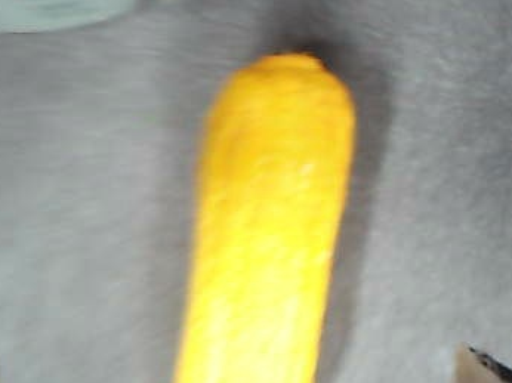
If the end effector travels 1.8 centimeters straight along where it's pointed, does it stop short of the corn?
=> yes
